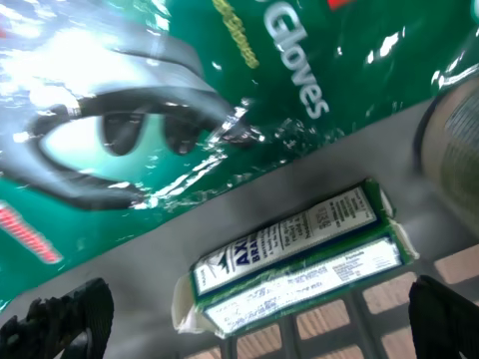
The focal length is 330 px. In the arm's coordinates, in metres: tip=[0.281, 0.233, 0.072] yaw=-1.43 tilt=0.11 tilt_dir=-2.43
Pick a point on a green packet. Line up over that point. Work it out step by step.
Green packet: at (295, 263)
Going straight down, the gripper lands at: (253, 198)
Gap right in the picture ≈ 0.016 m
Gap up in the picture ≈ -0.016 m
Picture right, in the arm's axes = (cos(yaw), sin(yaw)) = (cos(-1.43), sin(-1.43)) = (0.140, -0.990)
Picture up, in the arm's axes = (-sin(yaw), cos(yaw)) = (0.990, 0.140)
Move = gap right × picture right + gap up × picture up = 0.016 × (0.140, -0.990) + (-0.016) × (0.990, 0.140) = (-0.014, -0.018) m
Goal = tip + move = (0.281, 0.233) + (-0.014, -0.018) = (0.267, 0.215) m
Length of the move = √((-0.014)² + (-0.018)²) = 0.023 m
Lined up already (within 0.02 m)? 0.023 ≥ 0.02, so no
